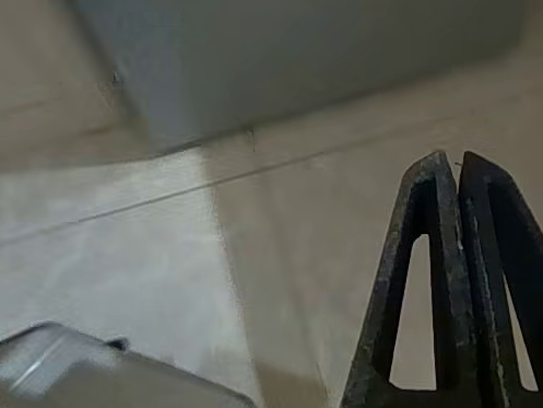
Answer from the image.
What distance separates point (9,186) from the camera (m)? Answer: 1.124 metres
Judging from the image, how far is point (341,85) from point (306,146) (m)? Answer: 0.104 metres
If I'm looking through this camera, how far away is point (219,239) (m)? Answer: 1.028 metres
